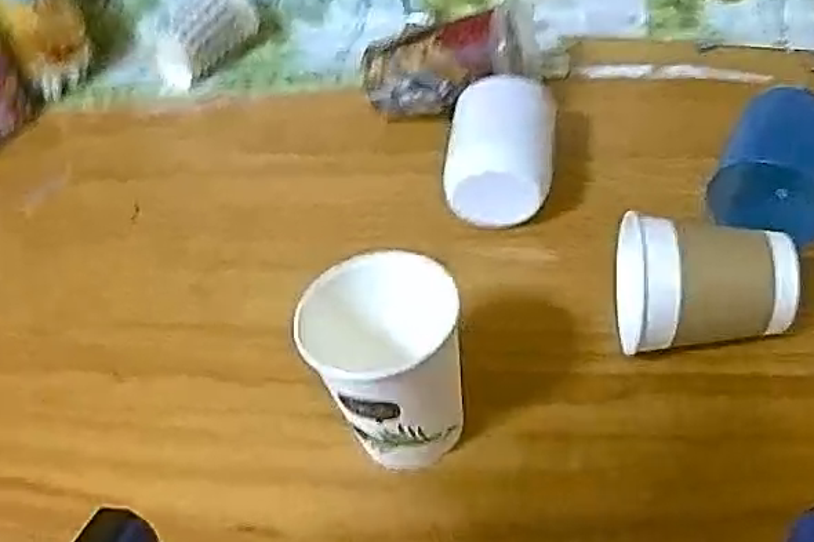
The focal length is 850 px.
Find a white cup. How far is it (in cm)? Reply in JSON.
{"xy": [500, 149], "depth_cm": 50.2}
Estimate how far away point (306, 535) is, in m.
0.390
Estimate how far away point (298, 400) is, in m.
0.450
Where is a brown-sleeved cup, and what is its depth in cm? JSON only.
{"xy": [707, 283], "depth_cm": 39.9}
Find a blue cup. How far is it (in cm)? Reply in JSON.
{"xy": [778, 166], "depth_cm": 44.8}
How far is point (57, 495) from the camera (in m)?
0.422
